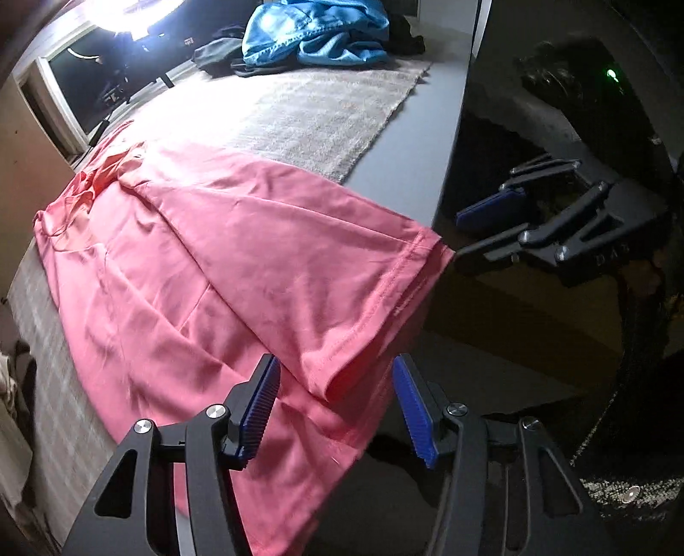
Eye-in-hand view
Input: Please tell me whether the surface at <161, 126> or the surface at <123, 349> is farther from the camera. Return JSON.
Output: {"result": "surface at <161, 126>"}
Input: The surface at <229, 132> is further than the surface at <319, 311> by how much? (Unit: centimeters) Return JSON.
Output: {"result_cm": 10.1}
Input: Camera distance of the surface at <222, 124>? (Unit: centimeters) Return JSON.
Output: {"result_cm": 26.6}
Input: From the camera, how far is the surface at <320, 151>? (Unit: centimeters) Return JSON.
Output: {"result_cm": 23.2}
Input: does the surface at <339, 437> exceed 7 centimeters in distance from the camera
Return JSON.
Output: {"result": true}
